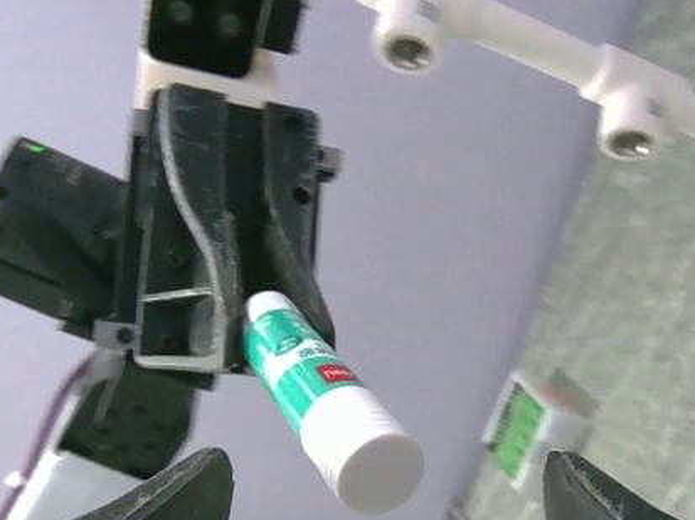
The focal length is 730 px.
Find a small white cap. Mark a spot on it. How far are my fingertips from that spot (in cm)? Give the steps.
Where the fingertips would meet: pixel (388, 464), depth ~ 14.9 cm
Small white cap: pixel (366, 455), depth ~ 14.4 cm
Ahead = object depth - fingertip depth = 14.4 - 14.9 = -0.5 cm
Right of the fingertips ~ -0.4 cm
Down from the fingertips ~ -0.2 cm
Straight-line distance = sqrt(ahead**2 + right**2 + down**2) = sqrt((-0.5)**2 + (-0.4)**2 + (-0.2)**2) = 0.7 cm
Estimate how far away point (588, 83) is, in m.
0.445
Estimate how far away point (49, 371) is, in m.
0.764
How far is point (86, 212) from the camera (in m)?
0.316
